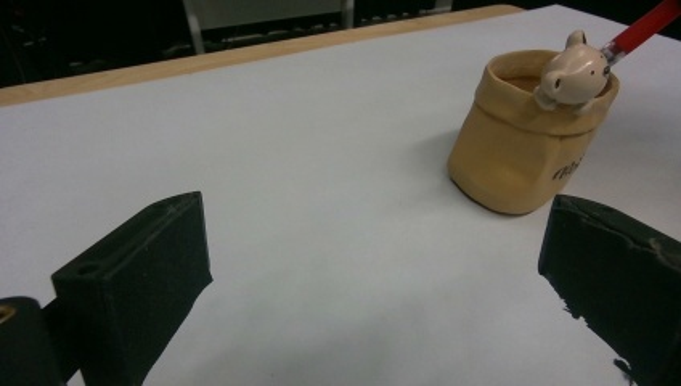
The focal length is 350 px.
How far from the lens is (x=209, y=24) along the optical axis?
5.290ft

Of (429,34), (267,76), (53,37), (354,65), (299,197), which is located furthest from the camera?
(53,37)

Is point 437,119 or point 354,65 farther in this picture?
point 354,65

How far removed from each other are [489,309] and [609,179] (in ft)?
0.52

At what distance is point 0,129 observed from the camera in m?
0.28

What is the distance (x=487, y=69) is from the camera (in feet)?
0.65

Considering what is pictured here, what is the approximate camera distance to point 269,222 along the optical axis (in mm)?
216

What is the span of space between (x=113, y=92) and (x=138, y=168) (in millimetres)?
136

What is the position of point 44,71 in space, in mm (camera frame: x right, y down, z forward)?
(-1115, -458, 1301)

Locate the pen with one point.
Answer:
(641, 28)

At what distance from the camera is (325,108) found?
31.8 centimetres

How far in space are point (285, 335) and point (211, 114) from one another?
0.22 metres

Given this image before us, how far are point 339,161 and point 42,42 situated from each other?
68.77 inches

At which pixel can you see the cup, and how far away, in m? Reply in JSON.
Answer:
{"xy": [521, 151], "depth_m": 0.194}

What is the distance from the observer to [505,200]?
212 mm

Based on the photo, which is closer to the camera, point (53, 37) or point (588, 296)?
point (588, 296)

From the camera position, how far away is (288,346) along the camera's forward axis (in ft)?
0.53

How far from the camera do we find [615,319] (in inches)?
2.75

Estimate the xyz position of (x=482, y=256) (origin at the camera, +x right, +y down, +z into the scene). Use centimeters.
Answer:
(8.2, 3.6, 20.0)
